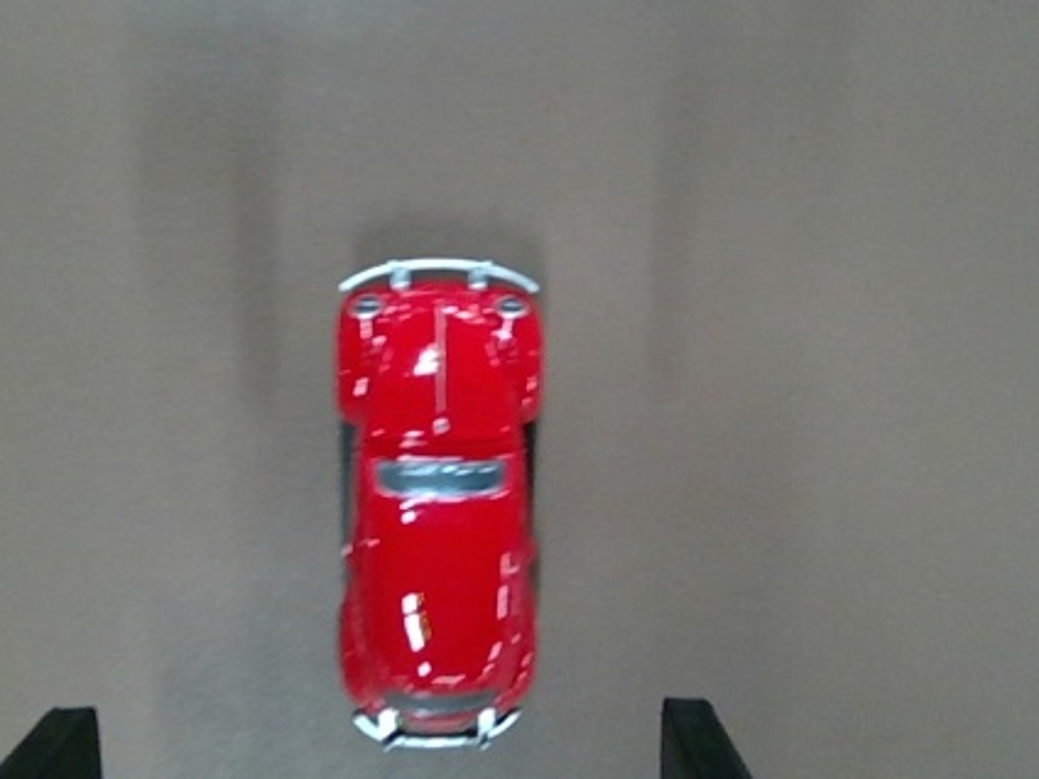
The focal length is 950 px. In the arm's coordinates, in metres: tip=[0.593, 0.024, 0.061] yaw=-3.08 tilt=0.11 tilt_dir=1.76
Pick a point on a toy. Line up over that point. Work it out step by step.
Toy: at (434, 508)
Where the gripper would land: (394, 627)
Offset right in the image ≈ 0.009 m
Offset up in the image ≈ 0.026 m
Image right, in the arm's axes = (cos(yaw), sin(yaw)) = (cos(-3.08), sin(-3.08)) = (-0.998, -0.062)
Image up, in the arm's axes = (-sin(yaw), cos(yaw)) = (0.062, -0.998)
Move = offset right × image right + offset up × image up = 0.009 × (-0.998, -0.062) + 0.026 × (0.062, -0.998) = (-0.007, -0.027) m
New position = tip + move = (0.593, 0.024) + (-0.007, -0.027) = (0.586, -0.003) m
Length of the move = √((-0.007)² + (-0.027)²) = 0.028 m
Lined up to begin with (within 0.02 m)? 0.028 ≥ 0.02, so no
